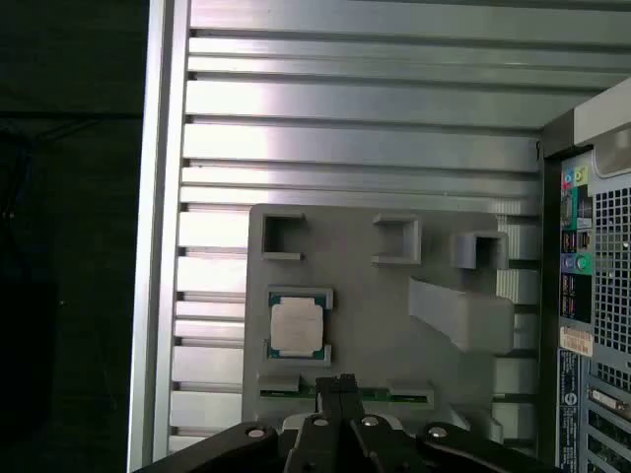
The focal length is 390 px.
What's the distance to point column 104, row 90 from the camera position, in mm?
1207 mm

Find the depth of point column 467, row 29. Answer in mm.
354 mm

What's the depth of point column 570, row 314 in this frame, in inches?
12.4 in

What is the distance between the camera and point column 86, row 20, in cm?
121.7 cm

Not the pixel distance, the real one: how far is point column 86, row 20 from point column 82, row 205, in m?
0.585 m

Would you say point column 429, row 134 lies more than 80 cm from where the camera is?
no

